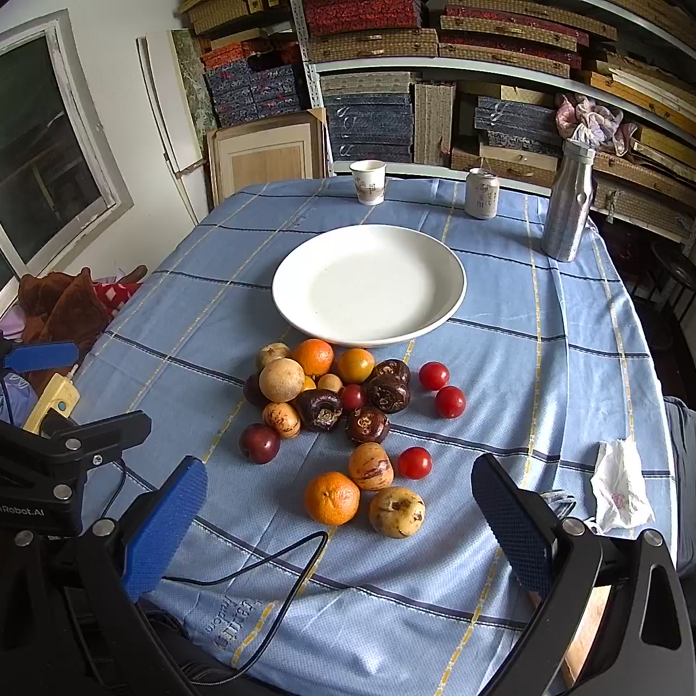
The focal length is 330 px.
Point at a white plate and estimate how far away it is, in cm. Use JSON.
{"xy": [361, 284], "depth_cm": 45.4}
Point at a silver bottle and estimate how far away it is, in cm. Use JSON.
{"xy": [572, 196], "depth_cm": 36.9}
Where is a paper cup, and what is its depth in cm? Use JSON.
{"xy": [370, 172], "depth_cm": 56.1}
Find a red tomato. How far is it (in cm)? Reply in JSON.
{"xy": [414, 462], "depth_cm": 27.6}
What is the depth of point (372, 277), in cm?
46.0
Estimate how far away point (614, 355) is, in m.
0.33
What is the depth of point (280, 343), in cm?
38.2
